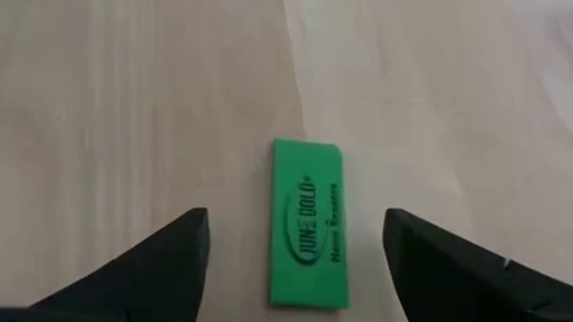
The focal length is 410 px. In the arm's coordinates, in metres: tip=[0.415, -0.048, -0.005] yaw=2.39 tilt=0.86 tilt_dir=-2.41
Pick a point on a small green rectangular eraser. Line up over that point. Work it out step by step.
Small green rectangular eraser: at (308, 214)
Going straight down, the gripper lands at: (295, 223)
Error right in the picture ≈ 0.003 m
Error up in the picture ≈ 0.003 m
Picture right, in the arm's axes = (cos(yaw), sin(yaw)) = (cos(2.39), sin(2.39)) = (-0.731, 0.683)
Picture up, in the arm's axes = (-sin(yaw), cos(yaw)) = (-0.683, -0.731)
Move = error right × picture right + error up × picture up = 0.003 × (-0.731, 0.683) + 0.003 × (-0.683, -0.731) = (-0.004, 0.000) m
New position = tip + move = (0.415, -0.048) + (-0.004, 0.000) = (0.411, -0.048) m
Distance to move = √((-0.004)² + 0.000²) = 0.004 m
Lined up to begin with (within 0.02 m)? 0.004 < 0.02, so yes
